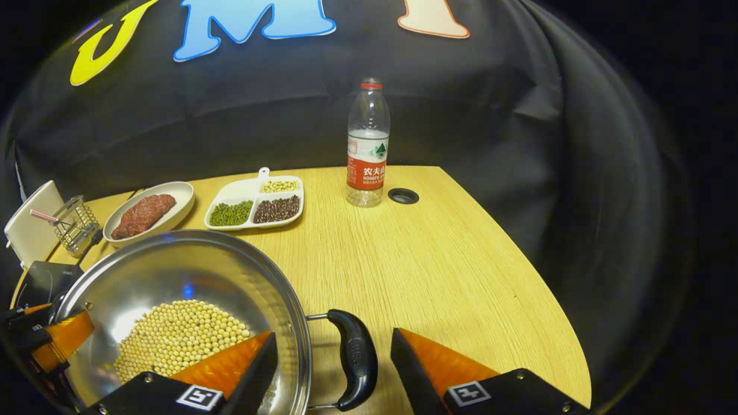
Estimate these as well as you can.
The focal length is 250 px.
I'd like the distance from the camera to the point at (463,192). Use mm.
I'd say 469 millimetres.
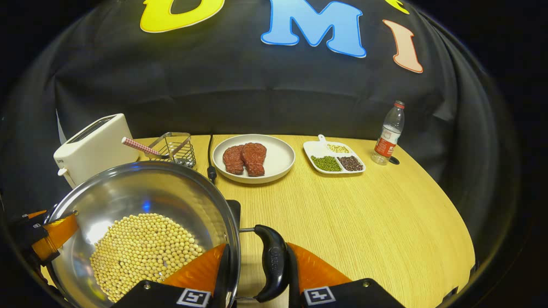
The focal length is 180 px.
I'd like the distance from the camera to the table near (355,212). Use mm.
I'd say 315 millimetres.
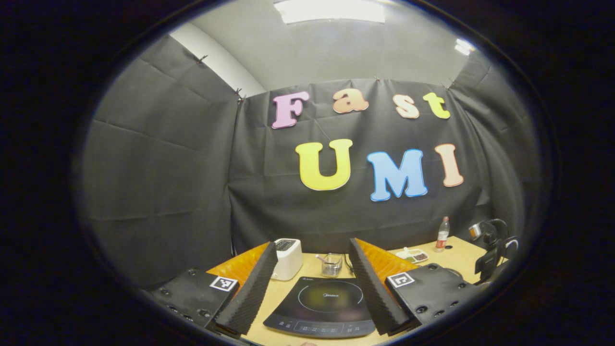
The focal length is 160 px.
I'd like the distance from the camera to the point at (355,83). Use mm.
I'd say 1020 millimetres.
